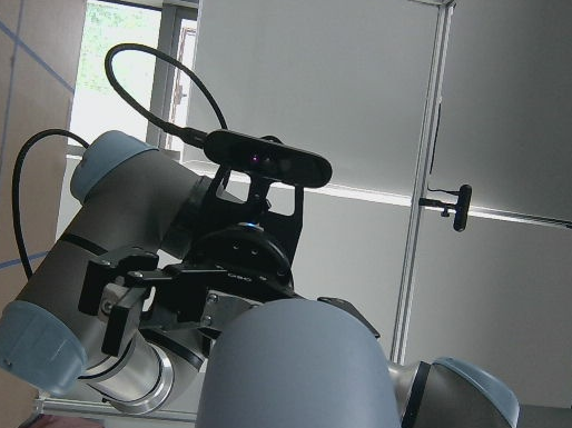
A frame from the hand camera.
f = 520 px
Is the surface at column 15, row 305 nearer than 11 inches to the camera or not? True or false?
false
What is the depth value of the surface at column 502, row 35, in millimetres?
2634 millimetres
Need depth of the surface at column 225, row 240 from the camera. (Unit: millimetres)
311 millimetres
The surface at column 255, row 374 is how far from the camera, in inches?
6.9 inches
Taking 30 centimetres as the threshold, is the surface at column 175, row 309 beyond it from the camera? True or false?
false
